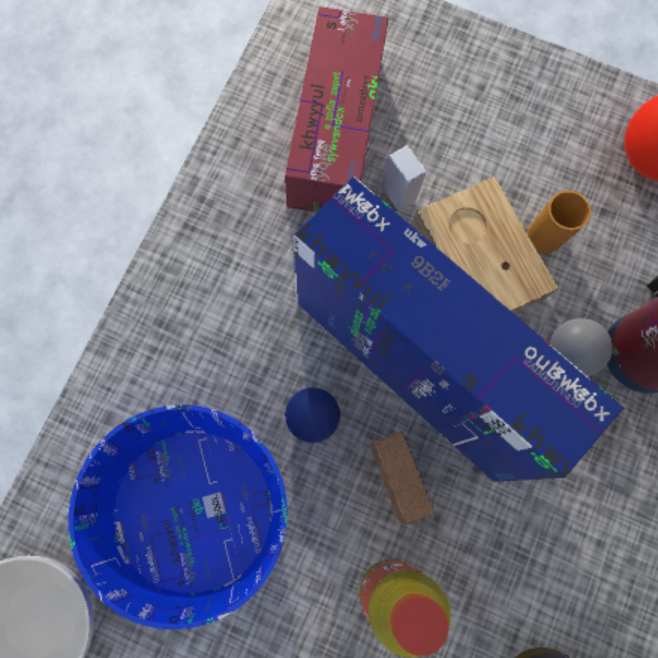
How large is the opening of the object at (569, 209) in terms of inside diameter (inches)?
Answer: 1
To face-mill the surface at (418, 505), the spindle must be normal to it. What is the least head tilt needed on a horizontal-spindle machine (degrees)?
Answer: 90
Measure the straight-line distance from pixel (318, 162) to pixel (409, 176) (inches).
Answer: 3
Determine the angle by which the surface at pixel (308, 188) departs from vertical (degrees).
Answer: 1
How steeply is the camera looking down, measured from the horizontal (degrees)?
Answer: 75
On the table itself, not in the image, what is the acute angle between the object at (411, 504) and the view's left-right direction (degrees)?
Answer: 69
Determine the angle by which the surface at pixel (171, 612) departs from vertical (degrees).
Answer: 10
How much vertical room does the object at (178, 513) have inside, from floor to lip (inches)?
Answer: 2
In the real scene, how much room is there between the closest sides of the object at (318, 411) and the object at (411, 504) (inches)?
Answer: 1
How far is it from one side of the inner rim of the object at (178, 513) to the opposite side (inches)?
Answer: 5
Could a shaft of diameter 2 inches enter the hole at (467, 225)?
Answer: Nope
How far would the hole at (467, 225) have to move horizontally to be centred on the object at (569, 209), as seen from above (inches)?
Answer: 3
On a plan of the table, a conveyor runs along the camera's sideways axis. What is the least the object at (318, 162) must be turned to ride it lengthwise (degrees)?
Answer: 80
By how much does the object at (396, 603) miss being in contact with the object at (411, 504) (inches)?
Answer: 1
